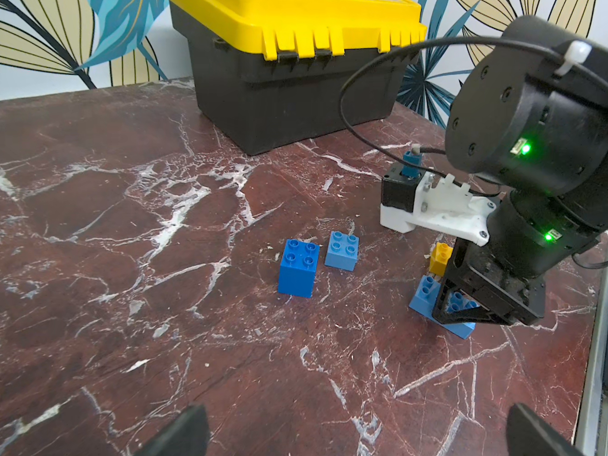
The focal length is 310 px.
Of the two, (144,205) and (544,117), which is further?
(144,205)

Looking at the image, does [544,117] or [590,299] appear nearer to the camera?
[544,117]

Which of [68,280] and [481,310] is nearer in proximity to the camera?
[481,310]

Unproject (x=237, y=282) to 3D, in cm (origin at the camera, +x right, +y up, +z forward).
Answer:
(-6.1, -4.9, 30.6)

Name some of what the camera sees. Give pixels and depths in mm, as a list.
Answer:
- dark blue square brick [297, 273]: 283 mm
- lighter blue square brick [342, 249]: 325 mm
- long blue brick [424, 294]: 296 mm

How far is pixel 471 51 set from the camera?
0.597 meters

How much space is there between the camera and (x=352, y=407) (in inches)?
9.20

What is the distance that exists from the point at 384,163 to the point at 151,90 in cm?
38.5

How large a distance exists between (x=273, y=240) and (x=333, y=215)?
0.282ft

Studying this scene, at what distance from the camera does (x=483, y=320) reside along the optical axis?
23.7 cm

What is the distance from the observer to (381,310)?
0.979 ft

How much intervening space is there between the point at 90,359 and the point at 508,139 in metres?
0.302

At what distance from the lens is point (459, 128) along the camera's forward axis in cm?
16.8

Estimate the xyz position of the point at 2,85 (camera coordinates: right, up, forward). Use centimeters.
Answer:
(-38.6, 17.2, 48.0)

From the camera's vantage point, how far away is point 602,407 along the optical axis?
9.72 inches

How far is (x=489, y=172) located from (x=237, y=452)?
229 mm

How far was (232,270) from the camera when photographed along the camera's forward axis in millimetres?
314

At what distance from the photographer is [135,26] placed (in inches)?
21.29
